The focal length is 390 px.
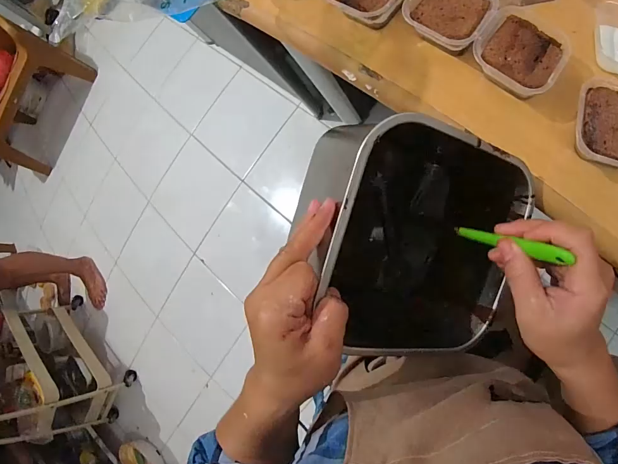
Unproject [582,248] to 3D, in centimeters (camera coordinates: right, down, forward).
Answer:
(15.1, 1.3, 17.9)

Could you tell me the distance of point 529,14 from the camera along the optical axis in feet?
0.907

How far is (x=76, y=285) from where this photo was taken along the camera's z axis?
1.442 meters

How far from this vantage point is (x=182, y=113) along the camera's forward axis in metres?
1.371

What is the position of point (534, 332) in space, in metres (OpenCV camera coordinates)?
(0.140, 0.068, 0.213)

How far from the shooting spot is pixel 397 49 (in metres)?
0.350

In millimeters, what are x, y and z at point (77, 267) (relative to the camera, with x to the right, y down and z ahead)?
(-1000, 173, 1445)

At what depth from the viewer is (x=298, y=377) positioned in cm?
24.5

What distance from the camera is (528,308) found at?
21.2cm

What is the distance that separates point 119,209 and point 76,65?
2.790ft

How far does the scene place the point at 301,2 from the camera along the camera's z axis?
38.9cm

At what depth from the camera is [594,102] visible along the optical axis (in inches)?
9.65

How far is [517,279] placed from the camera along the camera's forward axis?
0.215m
